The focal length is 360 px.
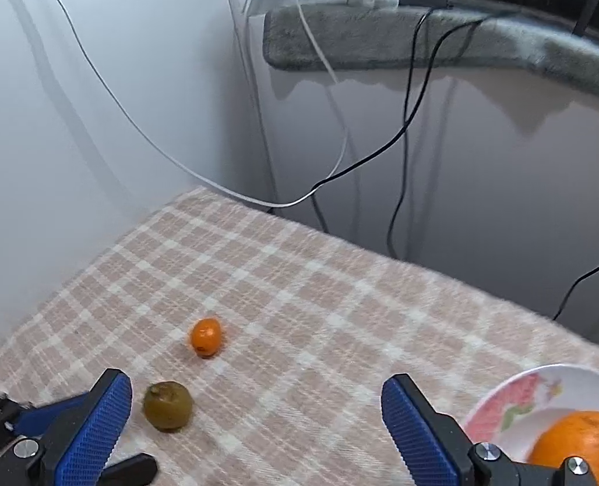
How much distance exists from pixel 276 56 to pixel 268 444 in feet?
1.369

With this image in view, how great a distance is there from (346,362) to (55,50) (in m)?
0.374

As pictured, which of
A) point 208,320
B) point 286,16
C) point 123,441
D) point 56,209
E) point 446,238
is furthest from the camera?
point 446,238

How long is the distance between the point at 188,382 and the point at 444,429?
19.9 cm

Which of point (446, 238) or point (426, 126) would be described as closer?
point (426, 126)

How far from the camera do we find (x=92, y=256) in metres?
0.353

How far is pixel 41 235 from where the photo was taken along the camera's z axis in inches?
11.60

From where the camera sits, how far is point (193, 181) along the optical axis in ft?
1.487

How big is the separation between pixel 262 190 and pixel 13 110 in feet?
1.309

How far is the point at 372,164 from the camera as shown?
1.480ft

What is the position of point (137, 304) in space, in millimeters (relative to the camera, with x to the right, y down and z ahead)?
(-144, 53, 294)

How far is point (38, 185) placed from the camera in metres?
0.280

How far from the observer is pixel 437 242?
455 mm

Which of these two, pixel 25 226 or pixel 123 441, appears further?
pixel 25 226

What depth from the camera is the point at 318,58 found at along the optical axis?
38.6 centimetres

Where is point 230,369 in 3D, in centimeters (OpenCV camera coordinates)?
(-4.7, 8.9, 23.7)

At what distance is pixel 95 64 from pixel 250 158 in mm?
280

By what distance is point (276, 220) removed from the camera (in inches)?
14.31

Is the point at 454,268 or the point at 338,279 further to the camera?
the point at 454,268

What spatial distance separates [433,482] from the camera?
67 mm

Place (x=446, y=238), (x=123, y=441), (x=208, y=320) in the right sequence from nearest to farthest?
(x=123, y=441)
(x=208, y=320)
(x=446, y=238)

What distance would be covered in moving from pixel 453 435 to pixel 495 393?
121mm

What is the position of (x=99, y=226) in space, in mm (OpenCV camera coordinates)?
(-218, -23, 351)
